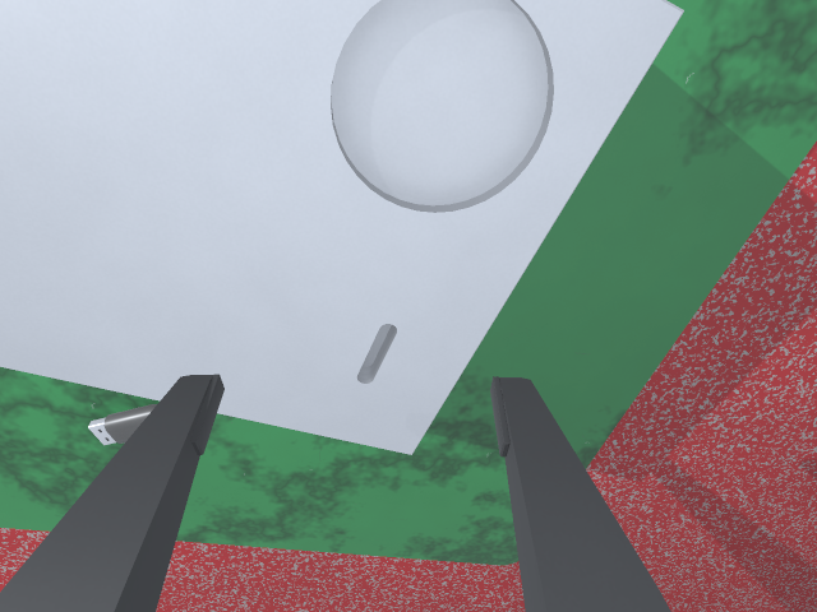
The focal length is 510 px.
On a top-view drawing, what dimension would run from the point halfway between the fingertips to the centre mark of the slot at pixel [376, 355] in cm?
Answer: 1.6 cm.
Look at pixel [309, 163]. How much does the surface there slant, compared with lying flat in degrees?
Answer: 0 deg.
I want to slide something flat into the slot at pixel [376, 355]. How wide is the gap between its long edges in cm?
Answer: 0.5 cm.
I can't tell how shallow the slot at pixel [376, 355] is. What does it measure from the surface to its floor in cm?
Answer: 0.8 cm.
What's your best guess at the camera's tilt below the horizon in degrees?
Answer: 55 deg.
